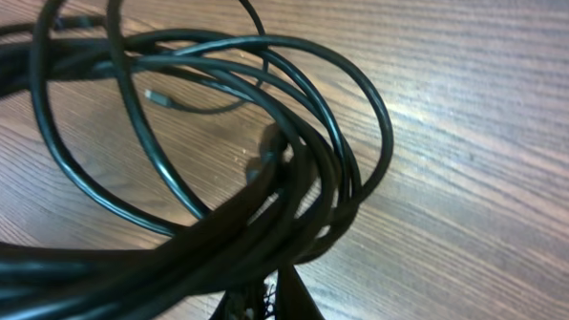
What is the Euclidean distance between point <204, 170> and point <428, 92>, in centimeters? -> I'd say 20.4 cm.
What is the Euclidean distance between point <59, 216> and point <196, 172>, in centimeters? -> I'd say 19.4 cm.
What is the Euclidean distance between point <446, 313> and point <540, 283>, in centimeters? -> I'd say 6.5 cm.
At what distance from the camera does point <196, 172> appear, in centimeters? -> It's roughly 29.8 cm from the lens.
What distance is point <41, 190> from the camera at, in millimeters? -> Close to 360 mm.
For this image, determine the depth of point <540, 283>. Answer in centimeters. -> Close to 21.8 cm.
